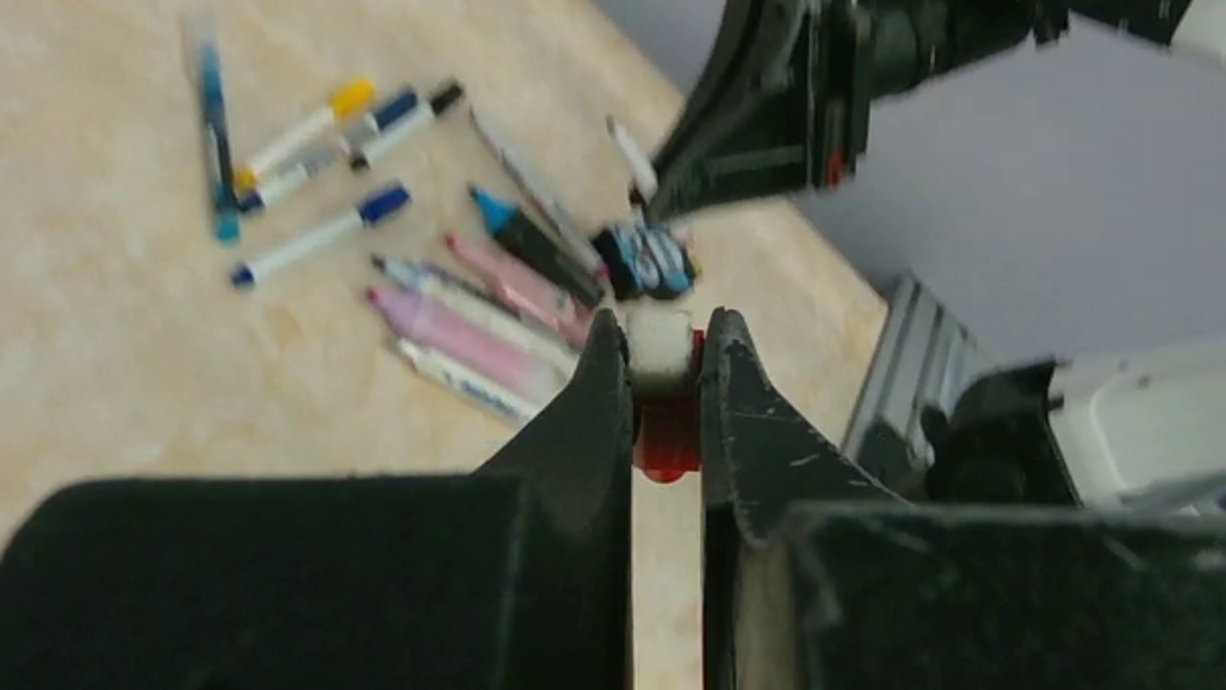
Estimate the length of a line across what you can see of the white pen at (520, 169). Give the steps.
Physical size: about 13.0 cm
Opposite edges: (475, 111), (602, 274)
Apparent size = sqrt((602 - 475)^2 + (274 - 111)^2) = 207 px
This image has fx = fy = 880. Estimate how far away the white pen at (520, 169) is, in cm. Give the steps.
Distance = focal length * physical size / apparent size = 880 * 13.0 / 207 = 55.3 cm
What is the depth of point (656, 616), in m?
0.412
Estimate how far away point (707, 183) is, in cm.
39.9
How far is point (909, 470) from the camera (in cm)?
60.1
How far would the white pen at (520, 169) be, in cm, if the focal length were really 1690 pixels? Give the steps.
Distance = focal length * physical size / apparent size = 1690 * 13.0 / 207 = 106.1 cm
